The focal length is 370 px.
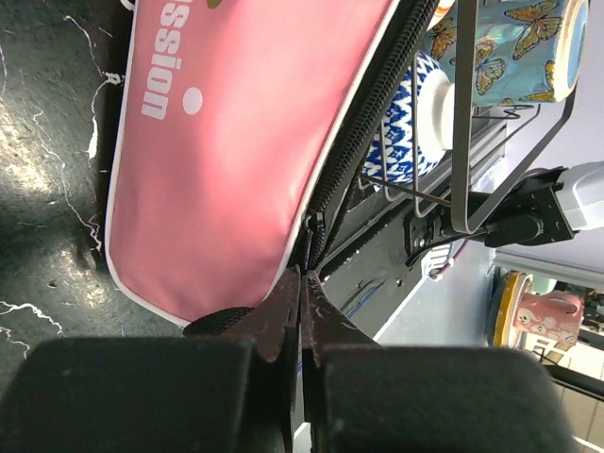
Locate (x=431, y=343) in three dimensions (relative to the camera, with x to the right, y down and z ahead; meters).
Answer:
(0.204, 0.181, 0.581)

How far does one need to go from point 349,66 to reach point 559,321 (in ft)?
2.777

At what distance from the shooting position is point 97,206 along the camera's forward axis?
0.176 m

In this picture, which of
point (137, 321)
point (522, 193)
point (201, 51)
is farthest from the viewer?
point (522, 193)

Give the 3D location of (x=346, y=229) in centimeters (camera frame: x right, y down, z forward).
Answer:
(4.1, 0.0, 34.9)

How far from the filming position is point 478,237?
0.453m

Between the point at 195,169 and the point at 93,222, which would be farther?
the point at 93,222

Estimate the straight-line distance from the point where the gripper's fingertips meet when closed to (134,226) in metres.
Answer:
0.076

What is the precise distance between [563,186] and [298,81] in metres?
0.358

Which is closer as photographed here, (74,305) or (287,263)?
(287,263)

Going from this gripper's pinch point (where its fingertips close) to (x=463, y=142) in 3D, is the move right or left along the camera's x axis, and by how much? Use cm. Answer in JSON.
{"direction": "right", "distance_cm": 9.6}

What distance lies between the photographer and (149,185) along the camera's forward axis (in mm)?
155

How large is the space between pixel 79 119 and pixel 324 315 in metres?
0.145

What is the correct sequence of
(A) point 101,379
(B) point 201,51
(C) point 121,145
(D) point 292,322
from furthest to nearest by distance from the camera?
1. (C) point 121,145
2. (B) point 201,51
3. (D) point 292,322
4. (A) point 101,379

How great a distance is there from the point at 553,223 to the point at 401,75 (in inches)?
13.04

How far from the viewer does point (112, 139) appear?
0.176 m

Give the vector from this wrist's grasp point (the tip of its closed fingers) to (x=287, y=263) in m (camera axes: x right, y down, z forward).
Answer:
(-0.004, -0.006, -0.002)

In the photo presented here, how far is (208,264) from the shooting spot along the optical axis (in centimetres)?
15.2

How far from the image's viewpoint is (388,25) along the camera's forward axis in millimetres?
137

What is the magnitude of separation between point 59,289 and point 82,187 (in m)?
0.049

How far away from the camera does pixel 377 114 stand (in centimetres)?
14.3

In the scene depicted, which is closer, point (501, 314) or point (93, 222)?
point (93, 222)

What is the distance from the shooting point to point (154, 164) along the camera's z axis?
0.498ft

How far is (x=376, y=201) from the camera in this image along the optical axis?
15.01 inches

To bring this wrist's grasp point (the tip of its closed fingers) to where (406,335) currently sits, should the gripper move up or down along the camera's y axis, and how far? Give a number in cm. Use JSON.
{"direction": "down", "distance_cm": 12.5}

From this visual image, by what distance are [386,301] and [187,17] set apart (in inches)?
14.15

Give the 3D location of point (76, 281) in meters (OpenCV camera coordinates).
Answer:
(-0.109, 0.025, 0.176)
